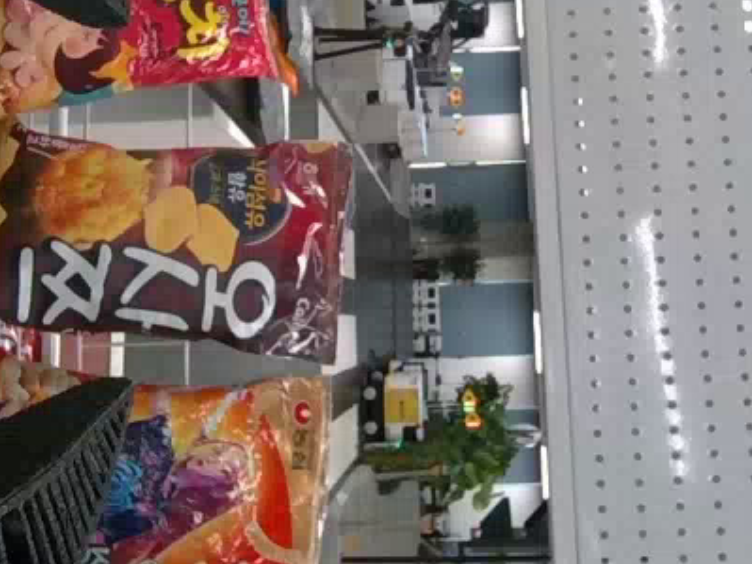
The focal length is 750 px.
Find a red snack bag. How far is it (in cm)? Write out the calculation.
Location: (200, 242)
Edges: (144, 331), (157, 152)
Span in the image = √((157 - 144)² + (331 - 152)²) = 179 px
Real span ≈ 11.1 cm
Distance = focal length × real span / span in the image = 750 × 11.1 / 179 = 46.5 cm
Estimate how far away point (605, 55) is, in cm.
51.2
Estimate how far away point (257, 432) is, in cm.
45.6
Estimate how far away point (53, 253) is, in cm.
43.5
